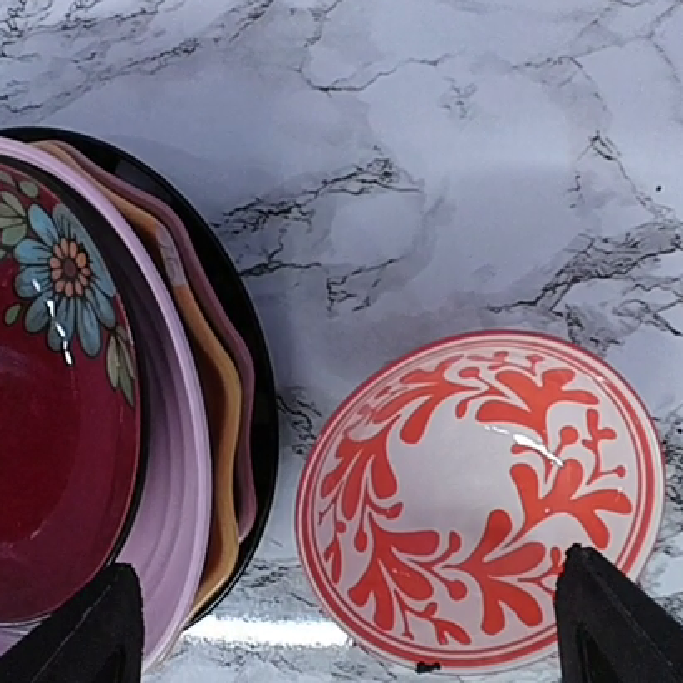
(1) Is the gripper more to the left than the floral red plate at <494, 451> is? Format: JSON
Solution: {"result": true}
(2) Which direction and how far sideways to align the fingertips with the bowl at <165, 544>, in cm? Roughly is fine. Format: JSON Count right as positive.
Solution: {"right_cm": -5}
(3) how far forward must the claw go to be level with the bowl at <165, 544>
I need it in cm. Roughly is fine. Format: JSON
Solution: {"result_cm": 4}
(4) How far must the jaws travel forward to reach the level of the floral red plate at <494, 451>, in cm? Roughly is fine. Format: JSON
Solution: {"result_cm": 9}
